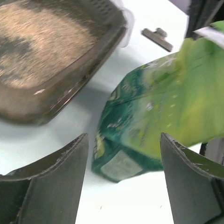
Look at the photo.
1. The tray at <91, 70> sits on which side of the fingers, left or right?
Left
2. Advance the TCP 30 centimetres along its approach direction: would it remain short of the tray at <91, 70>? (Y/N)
N
